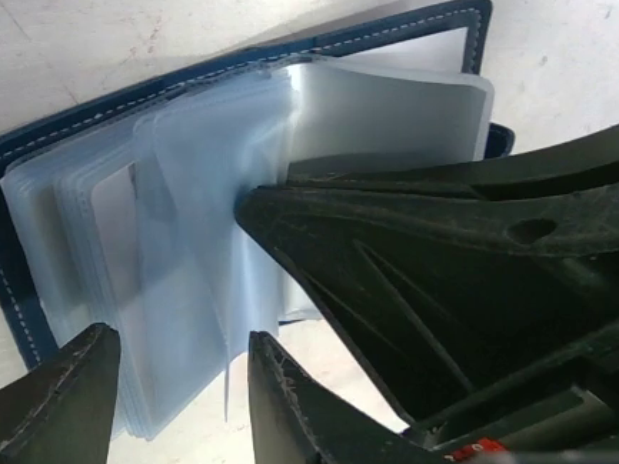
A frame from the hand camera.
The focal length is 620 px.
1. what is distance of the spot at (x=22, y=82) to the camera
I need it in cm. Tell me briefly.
From the lens, the spot at (x=22, y=82) is about 13.2 centimetres away.
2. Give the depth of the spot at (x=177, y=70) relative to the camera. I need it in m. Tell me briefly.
The z-distance from the camera to the spot at (x=177, y=70) is 0.158 metres.
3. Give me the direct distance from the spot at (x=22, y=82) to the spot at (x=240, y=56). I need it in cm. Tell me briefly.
The 3D distance between the spot at (x=22, y=82) and the spot at (x=240, y=56) comes to 5.9 centimetres.
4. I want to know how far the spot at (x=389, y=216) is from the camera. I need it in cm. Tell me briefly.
The estimated depth of the spot at (x=389, y=216) from the camera is 15.6 centimetres.
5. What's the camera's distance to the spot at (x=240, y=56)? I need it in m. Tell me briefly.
Along the camera's viewing axis, the spot at (x=240, y=56) is 0.167 metres out.
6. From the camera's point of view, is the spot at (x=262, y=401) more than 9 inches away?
No.
